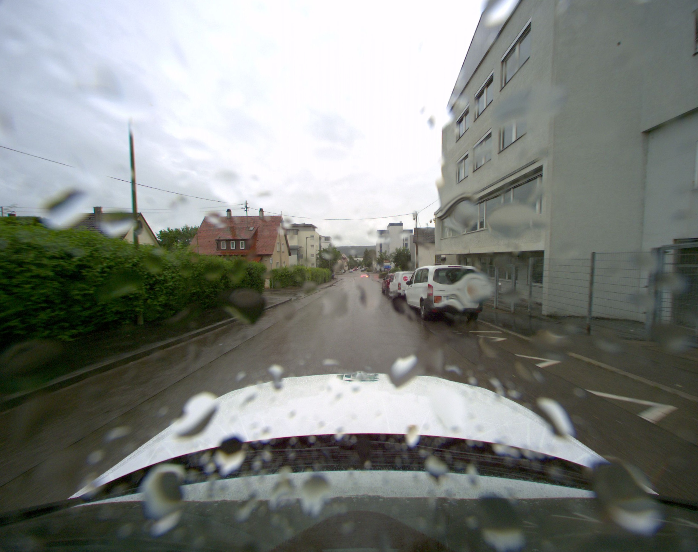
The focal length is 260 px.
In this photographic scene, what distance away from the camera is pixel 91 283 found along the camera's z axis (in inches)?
233

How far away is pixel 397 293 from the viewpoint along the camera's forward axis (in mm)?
14473

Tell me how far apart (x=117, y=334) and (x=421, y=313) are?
8648 mm

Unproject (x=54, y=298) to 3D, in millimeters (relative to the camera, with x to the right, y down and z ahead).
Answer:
(-5938, 463, 5180)

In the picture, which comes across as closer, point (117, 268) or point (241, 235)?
point (117, 268)

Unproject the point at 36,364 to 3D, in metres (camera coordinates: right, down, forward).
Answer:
(-6.02, 1.68, 4.96)

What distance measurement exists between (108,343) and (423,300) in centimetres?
885

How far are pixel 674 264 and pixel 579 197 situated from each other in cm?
359

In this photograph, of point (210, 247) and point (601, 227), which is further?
point (210, 247)

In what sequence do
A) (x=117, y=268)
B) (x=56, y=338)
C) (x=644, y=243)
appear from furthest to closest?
(x=644, y=243) > (x=117, y=268) > (x=56, y=338)

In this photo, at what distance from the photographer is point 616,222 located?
9.92 m

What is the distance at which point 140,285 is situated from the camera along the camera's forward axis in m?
7.16

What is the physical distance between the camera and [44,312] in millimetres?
5187

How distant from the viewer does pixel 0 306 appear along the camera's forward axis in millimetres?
4343

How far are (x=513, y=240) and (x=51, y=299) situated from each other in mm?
16881

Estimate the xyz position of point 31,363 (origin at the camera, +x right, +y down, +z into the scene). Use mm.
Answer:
(-6033, 1642, 4887)

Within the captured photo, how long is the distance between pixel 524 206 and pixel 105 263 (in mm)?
22586

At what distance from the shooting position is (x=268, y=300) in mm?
15454

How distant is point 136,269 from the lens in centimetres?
705

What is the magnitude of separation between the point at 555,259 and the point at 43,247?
15.1 metres

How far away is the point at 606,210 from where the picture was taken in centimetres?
999

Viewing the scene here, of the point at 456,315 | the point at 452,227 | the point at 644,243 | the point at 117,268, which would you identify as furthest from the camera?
the point at 452,227

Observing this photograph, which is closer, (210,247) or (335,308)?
(335,308)
